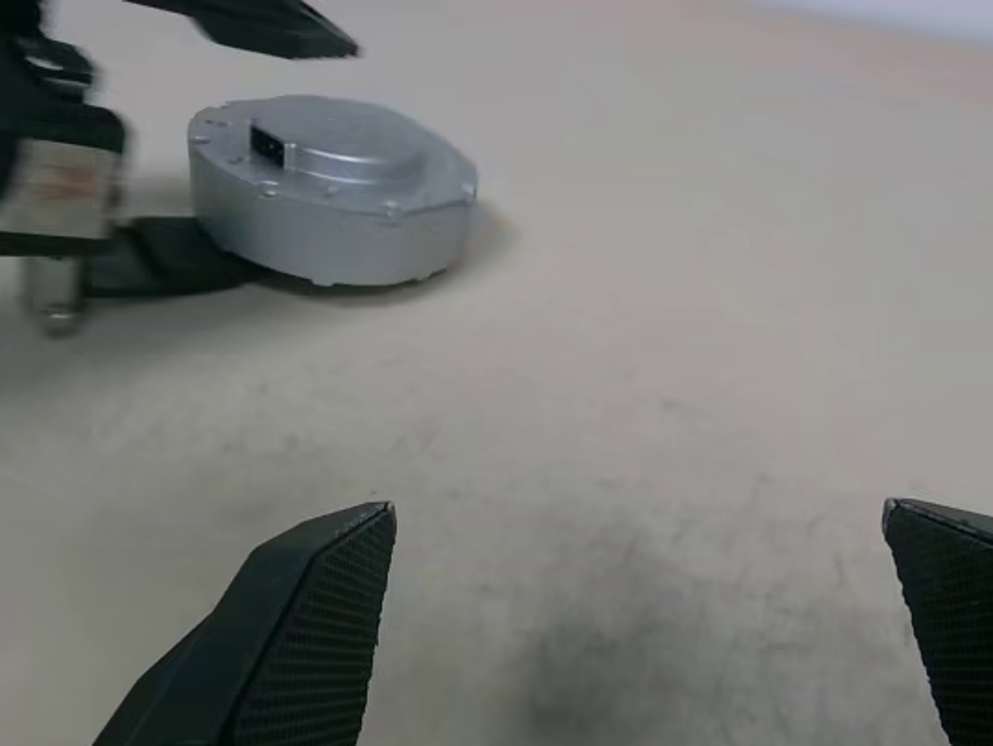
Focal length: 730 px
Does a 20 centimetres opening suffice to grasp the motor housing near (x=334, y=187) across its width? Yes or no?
yes
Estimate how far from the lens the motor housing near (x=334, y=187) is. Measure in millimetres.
210
